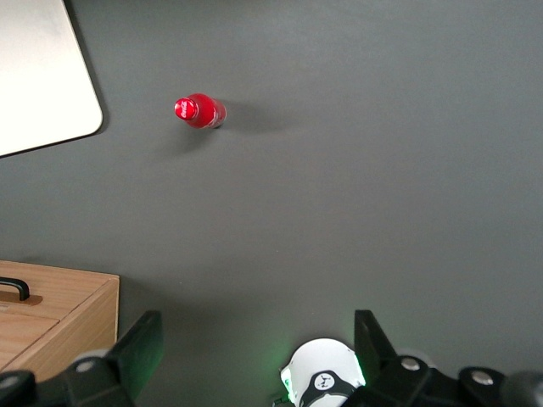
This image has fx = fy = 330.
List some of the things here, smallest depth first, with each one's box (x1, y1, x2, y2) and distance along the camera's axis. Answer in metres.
- red bottle: [174, 93, 227, 128]; 0.447 m
- wooden box: [0, 261, 119, 382]; 0.531 m
- silver laptop: [0, 0, 103, 155]; 0.597 m

